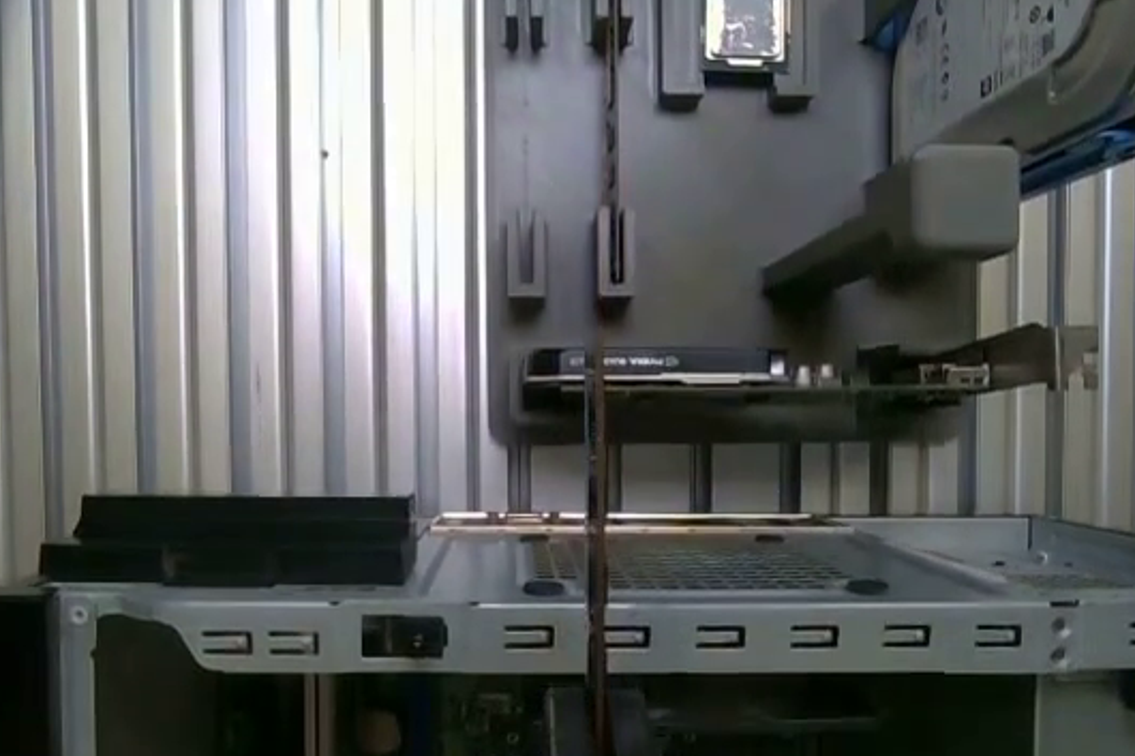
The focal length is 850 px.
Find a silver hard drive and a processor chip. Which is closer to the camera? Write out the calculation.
Silver hard drive: pixel (1043, 37), depth: about 25.8 cm
Processor chip: pixel (744, 11), depth: about 34.0 cm
Depths: 25.8 < 34.0
Closer: silver hard drive
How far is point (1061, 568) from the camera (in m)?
0.32
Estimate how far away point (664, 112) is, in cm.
35.3
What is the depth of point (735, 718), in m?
0.21
